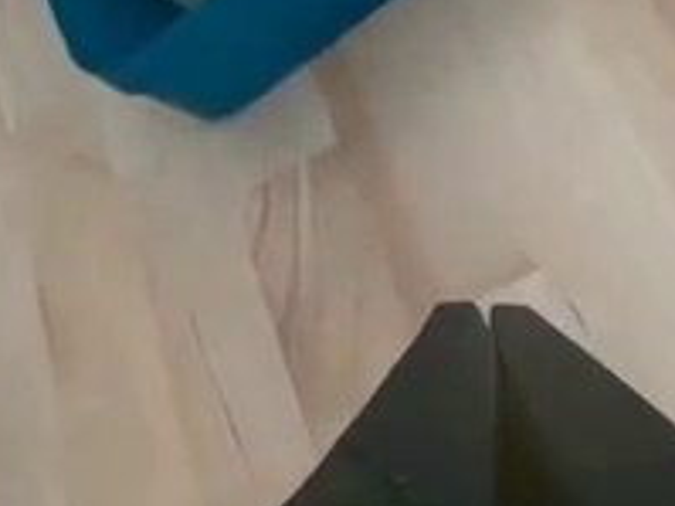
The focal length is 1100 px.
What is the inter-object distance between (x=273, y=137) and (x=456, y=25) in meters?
0.08

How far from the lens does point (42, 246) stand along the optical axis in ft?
1.48

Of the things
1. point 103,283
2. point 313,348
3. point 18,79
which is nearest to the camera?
point 313,348

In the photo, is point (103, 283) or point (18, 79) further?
point (18, 79)

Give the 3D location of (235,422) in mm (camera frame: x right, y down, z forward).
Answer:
(-35, 58, 390)

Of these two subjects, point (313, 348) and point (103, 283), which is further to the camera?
point (103, 283)

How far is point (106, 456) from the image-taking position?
409 millimetres

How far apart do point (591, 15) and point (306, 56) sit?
0.353 ft

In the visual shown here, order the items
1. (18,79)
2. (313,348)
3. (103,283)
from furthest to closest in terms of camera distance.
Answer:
(18,79), (103,283), (313,348)

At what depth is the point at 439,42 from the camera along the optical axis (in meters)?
0.40

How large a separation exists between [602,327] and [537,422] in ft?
0.88

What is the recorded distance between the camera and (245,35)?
15.31 inches

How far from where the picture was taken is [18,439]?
42.9cm

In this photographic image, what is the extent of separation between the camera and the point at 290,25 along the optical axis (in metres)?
0.39

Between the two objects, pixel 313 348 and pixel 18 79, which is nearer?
pixel 313 348

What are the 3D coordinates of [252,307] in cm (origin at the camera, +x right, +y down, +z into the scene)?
(-3.0, 1.9, 39.9)

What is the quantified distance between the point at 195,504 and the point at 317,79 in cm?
15.9

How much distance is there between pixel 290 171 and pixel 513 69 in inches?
3.57

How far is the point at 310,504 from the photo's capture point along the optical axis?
68 millimetres

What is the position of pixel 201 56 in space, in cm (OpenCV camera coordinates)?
(-4.8, -7.0, 38.8)

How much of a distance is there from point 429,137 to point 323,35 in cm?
5.9

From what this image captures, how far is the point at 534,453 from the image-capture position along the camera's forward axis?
8.0 cm

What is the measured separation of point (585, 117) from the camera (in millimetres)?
362
